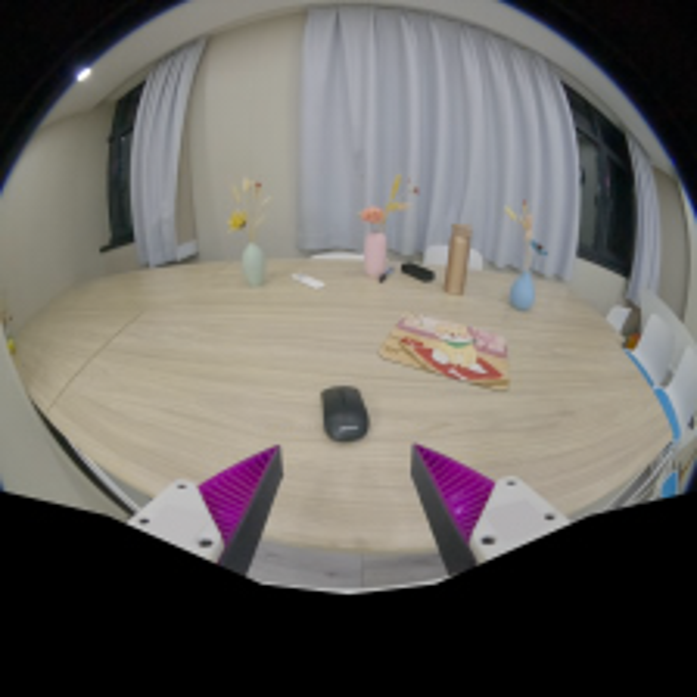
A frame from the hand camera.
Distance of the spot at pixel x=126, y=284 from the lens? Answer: Approx. 93.3 cm
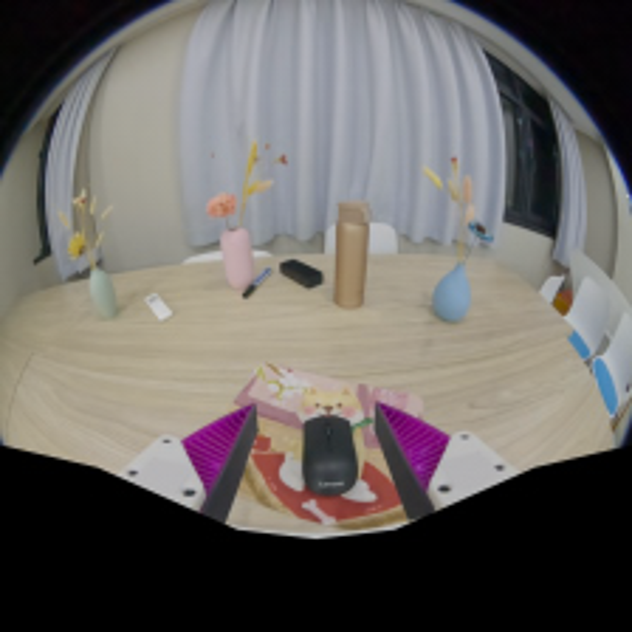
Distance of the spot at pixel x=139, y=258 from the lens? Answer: Approx. 107.6 cm
